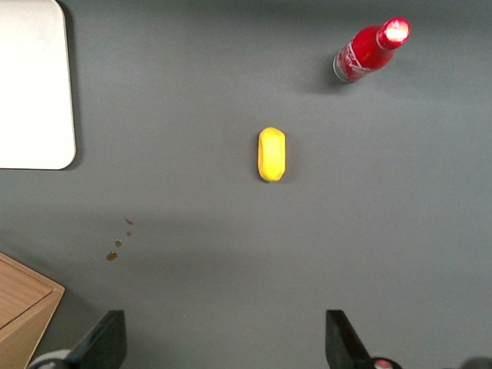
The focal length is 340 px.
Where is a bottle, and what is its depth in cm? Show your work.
Location: (373, 46)
Opposite edges: (357, 33), (386, 63)
Apparent size = √((386 - 357)² + (63 - 33)²) = 42 px
True size ≈ 5.0 cm
Depth = focal length · true size / apparent size = 340 · 5.0 / 42 = 40.5 cm
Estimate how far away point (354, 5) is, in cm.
50.0
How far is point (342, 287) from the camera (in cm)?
59.3
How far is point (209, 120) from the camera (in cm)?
54.3
